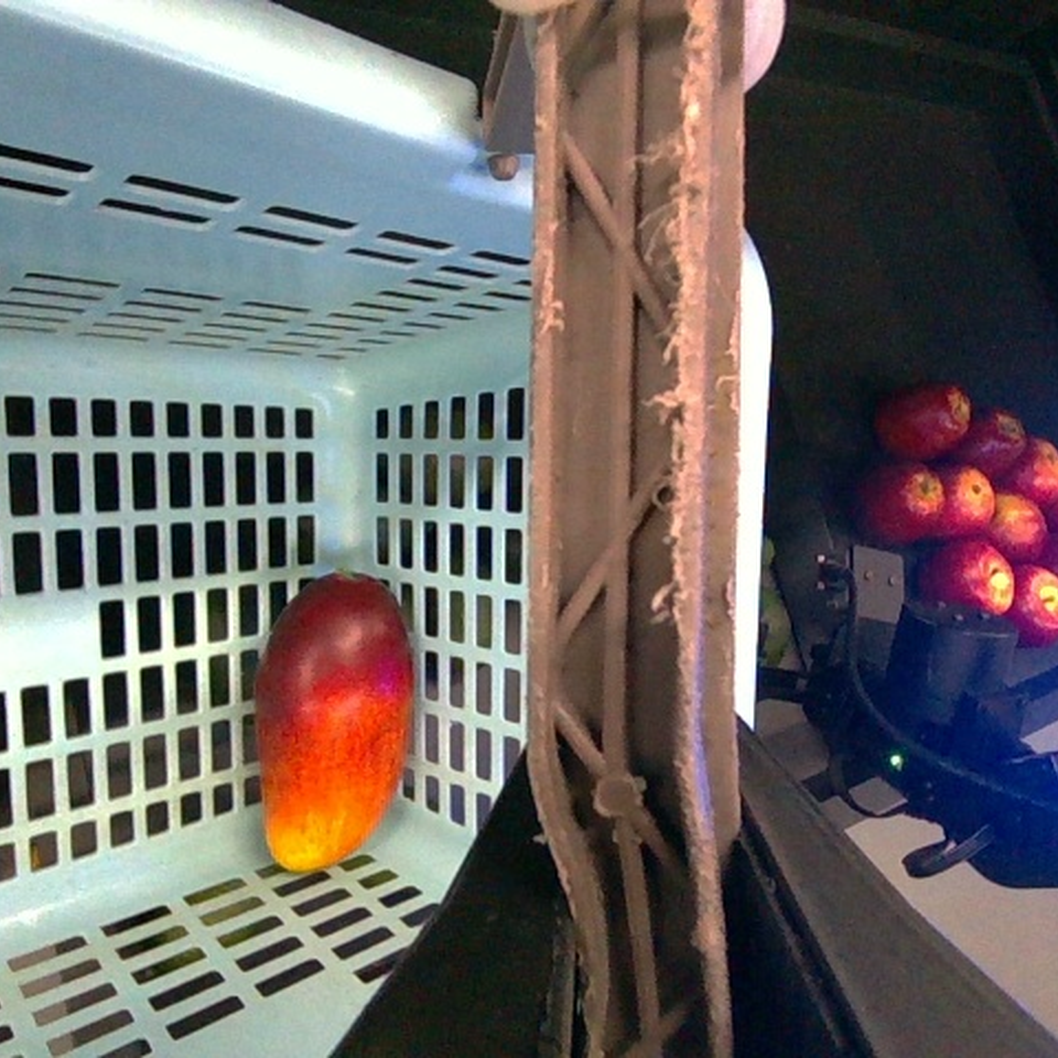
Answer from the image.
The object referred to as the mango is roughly 114 mm long.
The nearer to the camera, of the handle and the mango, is the handle.
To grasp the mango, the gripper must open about 59 mm.
